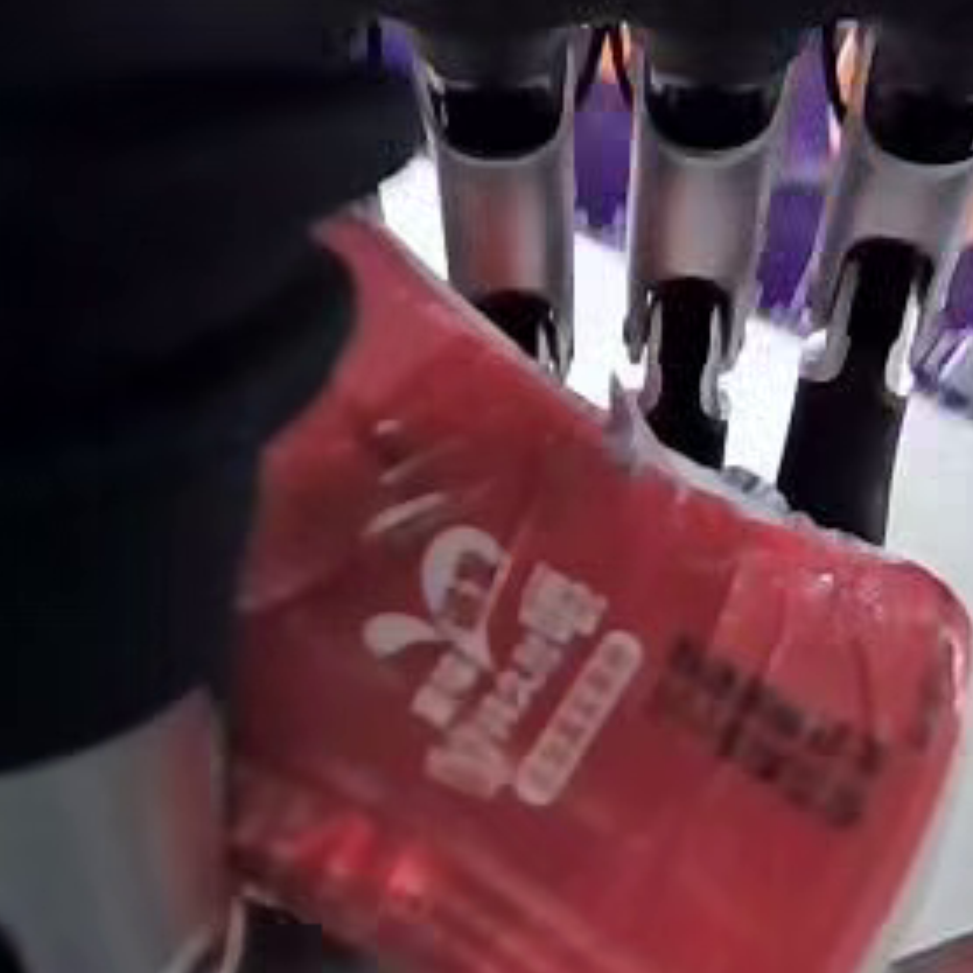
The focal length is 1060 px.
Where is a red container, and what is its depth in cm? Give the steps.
Location: (596, 736)
Edges: (385, 958), (688, 471)
Apparent size = sqrt((688 - 385)^2 + (958 - 471)^2) = 574 px
True size: about 4.8 cm
Depth = focal length * true size / apparent size = 1060 * 4.8 / 574 = 8.9 cm
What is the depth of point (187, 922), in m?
0.075
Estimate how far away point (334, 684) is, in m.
0.086
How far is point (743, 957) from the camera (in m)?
0.084
